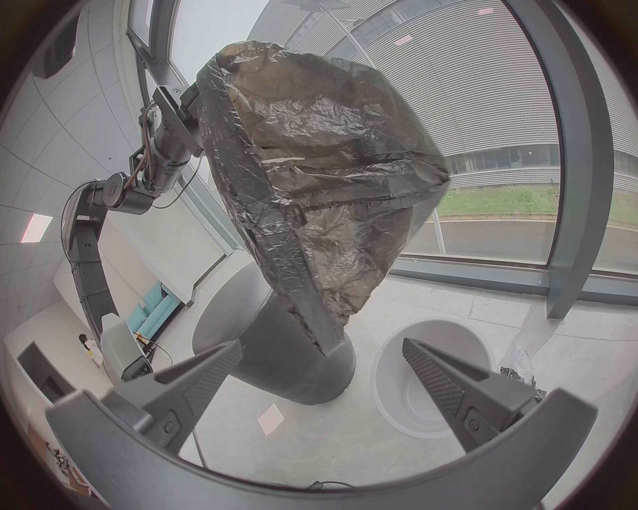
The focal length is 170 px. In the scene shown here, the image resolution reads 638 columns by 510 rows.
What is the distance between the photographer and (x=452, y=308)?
1.568 ft

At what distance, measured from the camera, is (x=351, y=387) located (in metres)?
0.47

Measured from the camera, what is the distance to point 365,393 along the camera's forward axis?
0.44m

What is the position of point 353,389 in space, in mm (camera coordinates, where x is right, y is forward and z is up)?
(114, 469, -428)

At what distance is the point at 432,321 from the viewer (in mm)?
306

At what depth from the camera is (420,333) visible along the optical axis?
0.33m

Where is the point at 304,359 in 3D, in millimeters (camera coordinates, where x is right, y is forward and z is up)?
(-32, 356, -232)

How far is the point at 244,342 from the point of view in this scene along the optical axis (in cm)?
28.4

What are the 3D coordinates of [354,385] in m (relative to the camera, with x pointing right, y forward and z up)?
(0.117, 0.475, -0.419)

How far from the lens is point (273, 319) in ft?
1.00

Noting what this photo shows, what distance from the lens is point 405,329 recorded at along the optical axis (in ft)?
1.06

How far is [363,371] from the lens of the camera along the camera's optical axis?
503 millimetres
